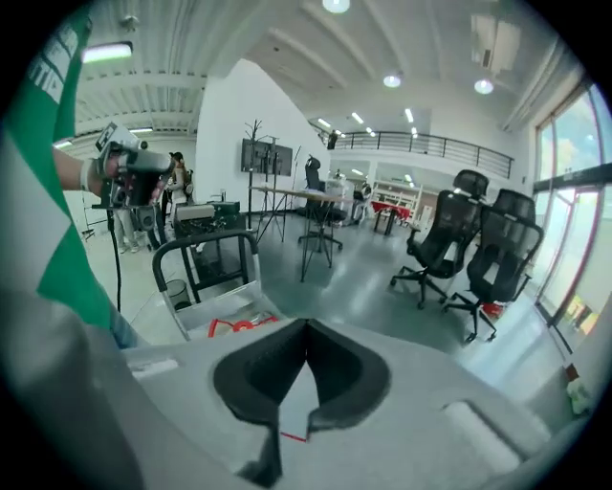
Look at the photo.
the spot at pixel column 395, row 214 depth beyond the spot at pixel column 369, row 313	2.09 m
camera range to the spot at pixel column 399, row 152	4.15 m
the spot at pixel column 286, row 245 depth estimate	1.99 m
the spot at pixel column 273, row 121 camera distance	2.64 m
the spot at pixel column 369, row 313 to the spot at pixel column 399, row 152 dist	5.74 m
